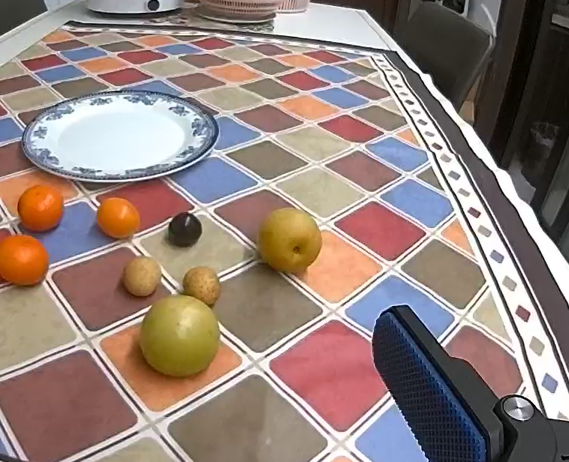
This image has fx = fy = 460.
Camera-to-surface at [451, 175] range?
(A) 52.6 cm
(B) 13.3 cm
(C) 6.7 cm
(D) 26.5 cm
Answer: A
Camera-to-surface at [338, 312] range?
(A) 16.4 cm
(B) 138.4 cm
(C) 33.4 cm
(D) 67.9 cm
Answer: C
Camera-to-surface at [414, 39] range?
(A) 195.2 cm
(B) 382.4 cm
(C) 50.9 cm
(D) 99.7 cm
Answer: D
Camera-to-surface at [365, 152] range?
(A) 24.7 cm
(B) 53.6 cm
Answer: B
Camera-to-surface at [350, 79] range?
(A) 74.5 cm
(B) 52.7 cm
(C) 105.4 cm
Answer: A
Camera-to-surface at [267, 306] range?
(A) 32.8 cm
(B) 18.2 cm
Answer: A
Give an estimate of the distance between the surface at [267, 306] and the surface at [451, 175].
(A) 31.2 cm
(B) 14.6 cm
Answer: A
